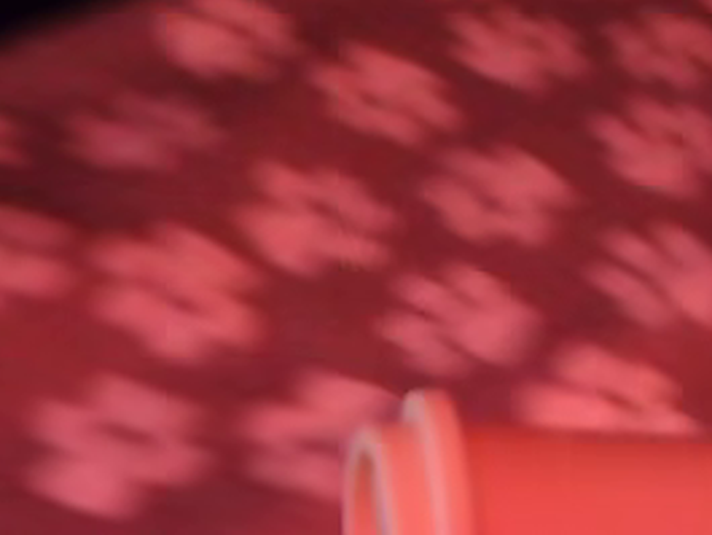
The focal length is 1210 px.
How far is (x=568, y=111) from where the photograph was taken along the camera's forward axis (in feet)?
0.999

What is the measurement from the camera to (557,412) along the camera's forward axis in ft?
0.780

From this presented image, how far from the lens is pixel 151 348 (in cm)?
26.0

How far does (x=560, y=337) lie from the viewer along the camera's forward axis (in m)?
0.252

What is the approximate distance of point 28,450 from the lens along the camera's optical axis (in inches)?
9.74

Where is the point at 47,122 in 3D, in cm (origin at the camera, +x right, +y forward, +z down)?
(-7.2, 30.3, -3.4)

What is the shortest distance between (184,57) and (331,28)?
39 mm

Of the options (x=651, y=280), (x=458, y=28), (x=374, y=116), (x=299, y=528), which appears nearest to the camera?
(x=299, y=528)

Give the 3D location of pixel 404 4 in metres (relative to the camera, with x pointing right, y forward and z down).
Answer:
(0.013, 0.335, -0.072)

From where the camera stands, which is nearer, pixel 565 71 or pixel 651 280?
pixel 651 280

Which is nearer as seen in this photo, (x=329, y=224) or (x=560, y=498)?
(x=560, y=498)

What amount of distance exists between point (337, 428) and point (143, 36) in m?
0.130

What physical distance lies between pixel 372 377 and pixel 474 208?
0.055 metres

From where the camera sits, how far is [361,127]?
30.4cm

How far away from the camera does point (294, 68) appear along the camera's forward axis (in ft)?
1.040

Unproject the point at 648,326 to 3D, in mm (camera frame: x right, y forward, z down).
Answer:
(62, 251, 12)

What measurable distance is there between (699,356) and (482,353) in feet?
0.149

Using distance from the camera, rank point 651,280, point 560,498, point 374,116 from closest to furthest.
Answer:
point 560,498
point 651,280
point 374,116

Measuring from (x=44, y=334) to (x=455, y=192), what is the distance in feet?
0.317

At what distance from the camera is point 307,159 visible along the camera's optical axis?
296mm

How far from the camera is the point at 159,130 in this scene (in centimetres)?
30.1
